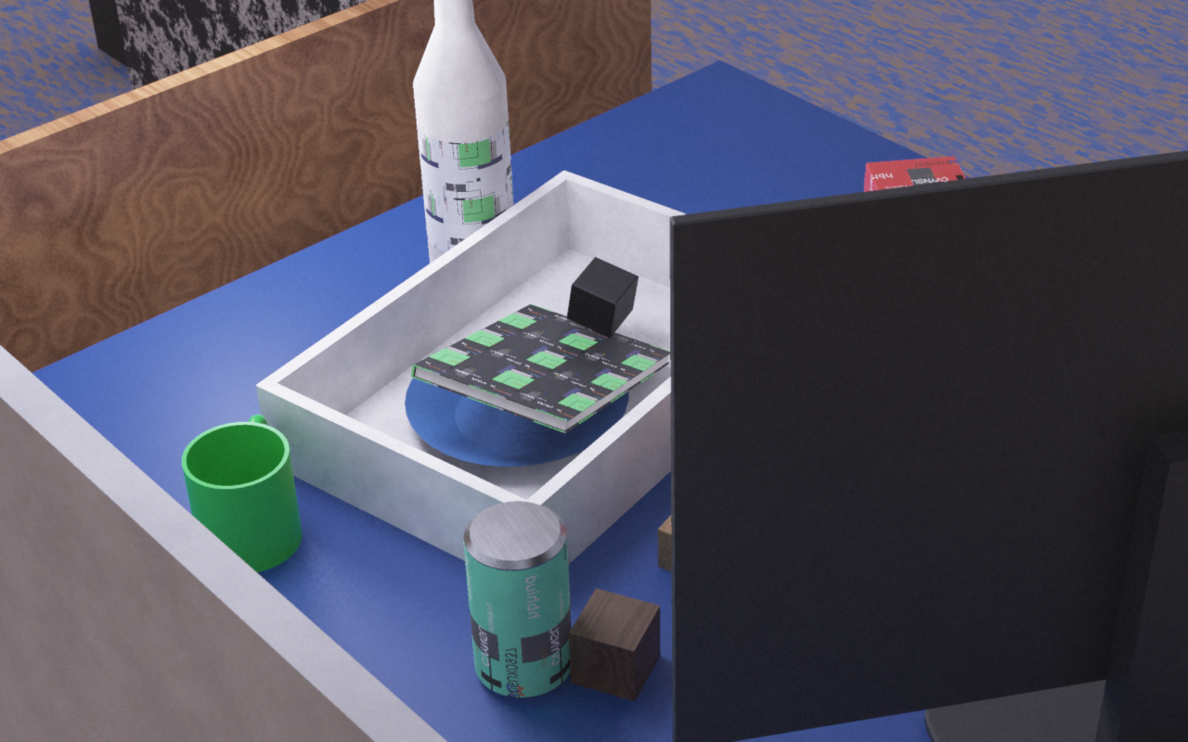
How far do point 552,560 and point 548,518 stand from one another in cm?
3.4

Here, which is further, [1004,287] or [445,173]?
[445,173]

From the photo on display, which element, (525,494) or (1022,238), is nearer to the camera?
(1022,238)

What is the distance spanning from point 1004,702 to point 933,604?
0.658 ft

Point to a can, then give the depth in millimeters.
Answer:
(519, 598), 1230 millimeters

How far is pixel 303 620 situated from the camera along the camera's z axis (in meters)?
0.78

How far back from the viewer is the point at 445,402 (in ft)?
5.04

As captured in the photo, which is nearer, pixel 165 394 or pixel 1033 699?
pixel 1033 699

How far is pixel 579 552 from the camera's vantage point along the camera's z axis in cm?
140.1

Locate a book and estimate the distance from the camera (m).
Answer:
(542, 367), 1.480 m

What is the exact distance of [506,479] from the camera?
1467mm

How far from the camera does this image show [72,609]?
96.8cm

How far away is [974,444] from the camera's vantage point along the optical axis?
3.376 feet

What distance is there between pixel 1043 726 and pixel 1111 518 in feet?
0.71

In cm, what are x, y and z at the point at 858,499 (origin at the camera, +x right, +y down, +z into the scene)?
(14.1, 6.9, 103.6)

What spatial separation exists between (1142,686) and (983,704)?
0.490ft

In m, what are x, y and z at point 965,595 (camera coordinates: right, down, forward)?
(0.209, 0.127, 1.095)

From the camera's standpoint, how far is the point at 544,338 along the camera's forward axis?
5.048 ft

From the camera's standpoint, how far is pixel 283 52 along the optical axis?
5.842 ft
